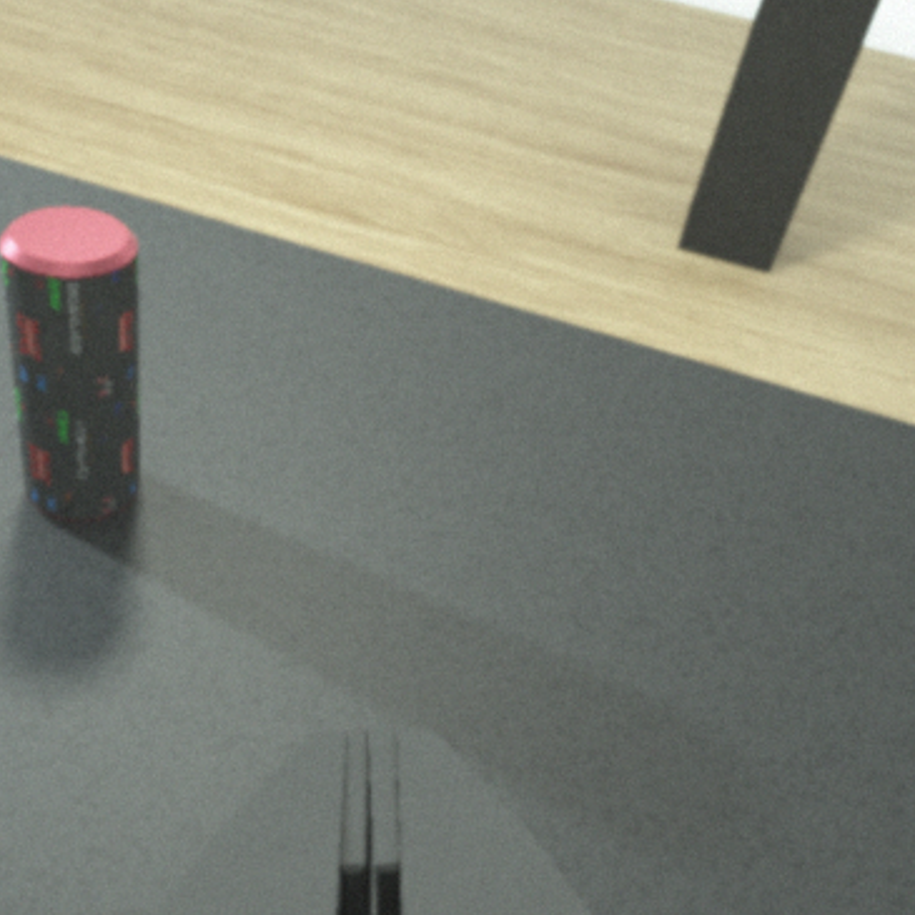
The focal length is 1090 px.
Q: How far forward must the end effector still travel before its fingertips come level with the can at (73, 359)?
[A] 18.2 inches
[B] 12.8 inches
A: B
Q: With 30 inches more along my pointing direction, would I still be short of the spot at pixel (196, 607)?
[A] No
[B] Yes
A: A
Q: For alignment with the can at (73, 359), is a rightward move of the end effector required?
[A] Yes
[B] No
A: B
